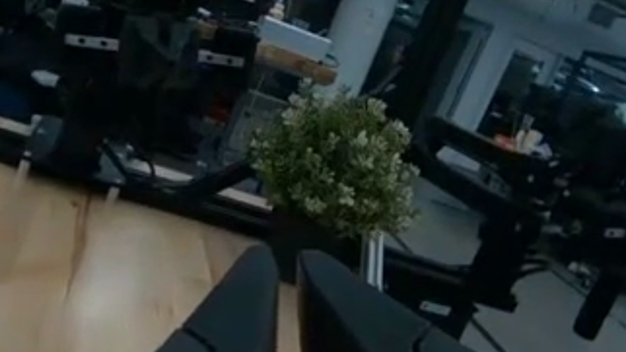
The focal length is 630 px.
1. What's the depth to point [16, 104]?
70.8 in
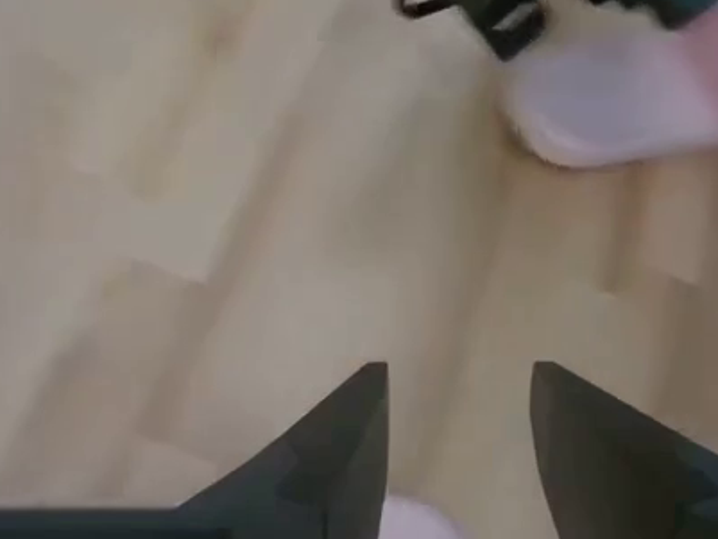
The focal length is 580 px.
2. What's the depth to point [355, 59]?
14.3 in
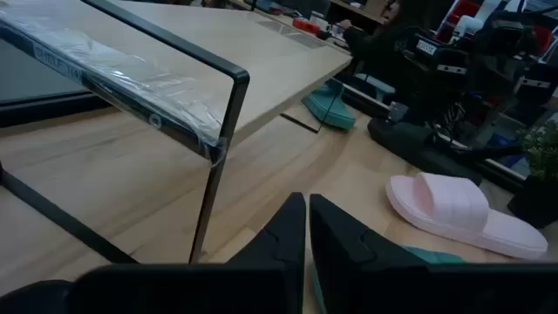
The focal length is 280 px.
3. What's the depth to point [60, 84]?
13.8 in
